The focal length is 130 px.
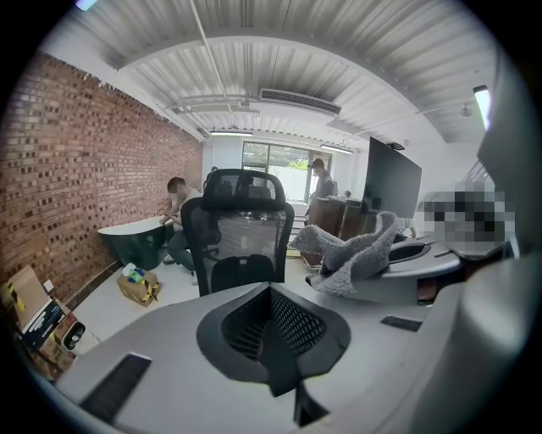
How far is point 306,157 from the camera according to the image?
3.935 meters

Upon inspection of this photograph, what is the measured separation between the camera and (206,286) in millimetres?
455

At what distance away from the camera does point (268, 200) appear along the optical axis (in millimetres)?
501

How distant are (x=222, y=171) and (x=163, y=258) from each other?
6.159 ft

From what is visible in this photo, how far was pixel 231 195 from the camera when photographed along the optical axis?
45.4 cm

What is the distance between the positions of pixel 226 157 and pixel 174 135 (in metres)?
1.653

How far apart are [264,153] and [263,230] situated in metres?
3.841

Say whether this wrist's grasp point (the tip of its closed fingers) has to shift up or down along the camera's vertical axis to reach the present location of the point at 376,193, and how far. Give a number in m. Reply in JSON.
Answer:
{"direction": "up", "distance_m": 0.219}

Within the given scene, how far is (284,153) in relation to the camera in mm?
3836

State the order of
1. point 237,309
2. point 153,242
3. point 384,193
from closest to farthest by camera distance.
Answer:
point 237,309, point 384,193, point 153,242

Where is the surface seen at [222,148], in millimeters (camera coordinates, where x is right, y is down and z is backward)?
(-1451, -1985, -3455)

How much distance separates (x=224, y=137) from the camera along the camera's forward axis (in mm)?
3353

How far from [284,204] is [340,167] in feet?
13.888

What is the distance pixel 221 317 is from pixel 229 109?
2758 mm

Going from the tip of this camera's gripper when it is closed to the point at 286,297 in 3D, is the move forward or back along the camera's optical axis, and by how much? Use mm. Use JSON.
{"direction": "back", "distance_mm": 36}

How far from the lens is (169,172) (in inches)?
83.60

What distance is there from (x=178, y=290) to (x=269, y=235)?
1.307 metres

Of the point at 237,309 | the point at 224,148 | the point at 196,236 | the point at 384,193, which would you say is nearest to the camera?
the point at 237,309

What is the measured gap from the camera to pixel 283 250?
0.553 m

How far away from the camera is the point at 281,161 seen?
388.4 centimetres

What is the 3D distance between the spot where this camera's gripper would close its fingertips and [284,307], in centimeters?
3.7

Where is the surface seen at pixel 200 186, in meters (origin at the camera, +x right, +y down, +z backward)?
(-2.128, -0.846, -3.537)

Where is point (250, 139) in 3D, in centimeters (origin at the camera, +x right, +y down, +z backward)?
(-60.7, -224.1, -345.2)

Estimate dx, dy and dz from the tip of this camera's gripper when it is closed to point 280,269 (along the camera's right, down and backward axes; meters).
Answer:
(0.038, 0.196, -0.449)

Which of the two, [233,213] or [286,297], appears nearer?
[286,297]
